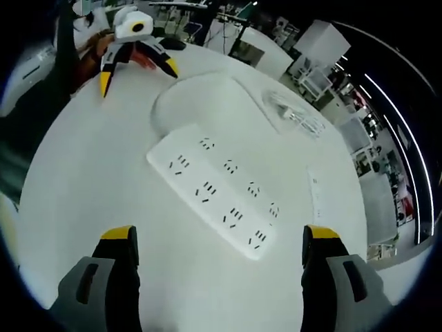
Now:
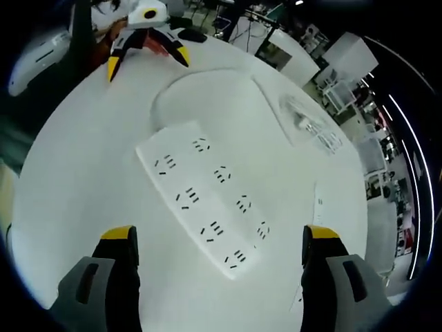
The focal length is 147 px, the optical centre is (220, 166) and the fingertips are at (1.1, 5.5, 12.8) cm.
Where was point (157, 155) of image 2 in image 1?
[170, 157]
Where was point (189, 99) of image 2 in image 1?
[184, 105]
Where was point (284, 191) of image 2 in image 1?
[283, 175]
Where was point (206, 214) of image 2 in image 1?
[224, 202]
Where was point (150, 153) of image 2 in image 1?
[163, 156]
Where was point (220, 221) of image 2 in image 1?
[238, 207]
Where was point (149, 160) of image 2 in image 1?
[163, 163]
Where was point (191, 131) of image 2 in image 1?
[196, 132]
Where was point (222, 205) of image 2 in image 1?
[236, 193]
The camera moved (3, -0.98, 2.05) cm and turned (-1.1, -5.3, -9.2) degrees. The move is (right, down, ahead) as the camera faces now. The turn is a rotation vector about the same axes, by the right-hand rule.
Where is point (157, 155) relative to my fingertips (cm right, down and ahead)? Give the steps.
In image 1: (170, 157)
Lens distortion: too large to triangulate
Depth by eye ≈ 16.1 cm
Right of the camera ≈ -7.5 cm
Down from the camera ≈ -1.3 cm
Offset = (right, down, depth) - fingertips = (-7.5, -1.3, 16.1) - (1.1, 5.5, 12.8) = (-8.6, -6.8, 3.3) cm
Would the fingertips close on that exact spot? no
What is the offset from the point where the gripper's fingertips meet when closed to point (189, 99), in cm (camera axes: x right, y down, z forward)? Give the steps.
In image 1: (184, 105)
Lens distortion: small
Without the rotation = (184, 105) rotated by (1.1, 5.3, 9.2) degrees = (208, 99)
Disparity in x = 208 - 189 = 19 px
Pixels from centre = 208 - 220 = -12 px
Depth = (focal length · move right - pixels from centre · move ahead) / disparity = (147 · 3 - (-12) · 2.05) / 19 = (441 - (-24.6)) / 19 = 465.6 / 19 = 24.5 cm
Right of the camera ≈ -5.7 cm
Down from the camera ≈ -12.1 cm
Offset = (right, down, depth) - fingertips = (-5.7, -12.1, 24.5) - (1.1, 5.5, 12.8) = (-6.8, -17.6, 11.7) cm
Would the fingertips close on that exact spot? no
